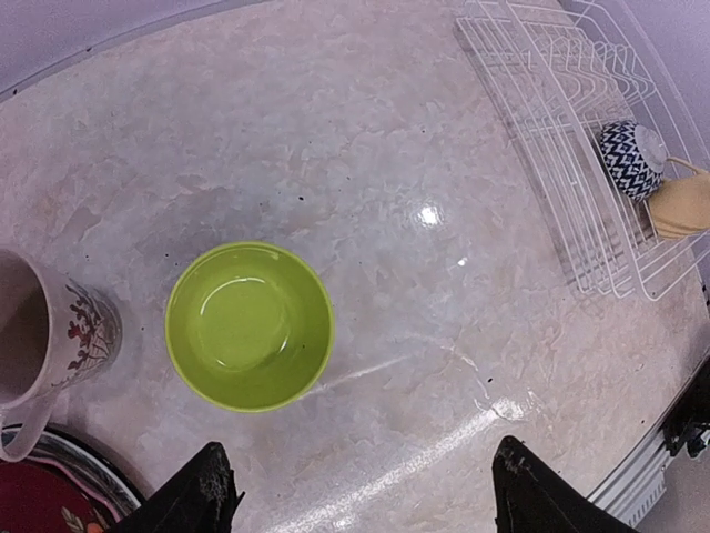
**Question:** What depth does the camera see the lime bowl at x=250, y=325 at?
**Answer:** 28.4cm

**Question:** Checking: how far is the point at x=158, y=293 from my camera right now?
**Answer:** 30.2cm

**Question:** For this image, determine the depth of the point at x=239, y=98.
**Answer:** 35.0cm

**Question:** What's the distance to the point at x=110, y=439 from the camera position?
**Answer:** 26.8cm

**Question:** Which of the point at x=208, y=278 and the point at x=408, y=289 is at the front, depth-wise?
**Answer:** The point at x=208, y=278

